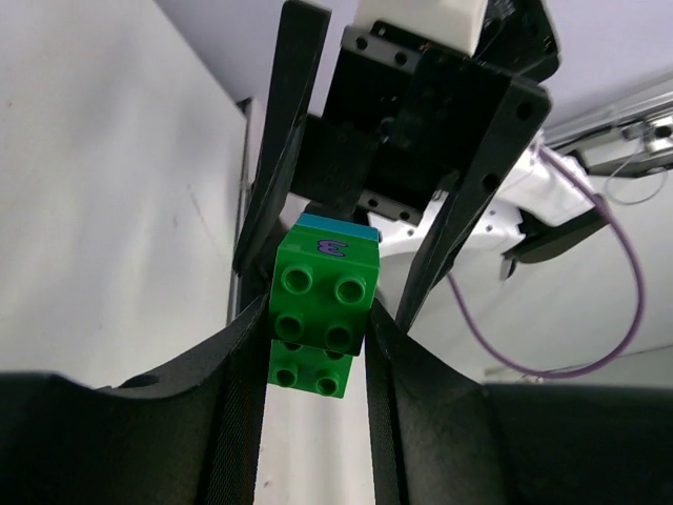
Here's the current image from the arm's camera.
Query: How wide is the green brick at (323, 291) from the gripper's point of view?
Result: About 29 millimeters
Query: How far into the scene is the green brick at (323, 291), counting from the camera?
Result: About 122 millimeters
